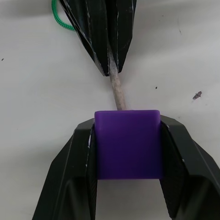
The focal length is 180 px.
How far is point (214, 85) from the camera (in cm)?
10.6
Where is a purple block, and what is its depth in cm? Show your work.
Pixel: (128, 144)
Edges: (127, 110), (129, 179)
Apparent span = sqrt((129 - 127)**2 + (179 - 110)**2) = 69 px
Real span ~ 2.9 cm
Distance from the camera = focal length * real span / apparent span = 180 * 2.9 / 69 = 7.6 cm
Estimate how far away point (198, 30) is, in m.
0.115
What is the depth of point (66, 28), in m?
0.115
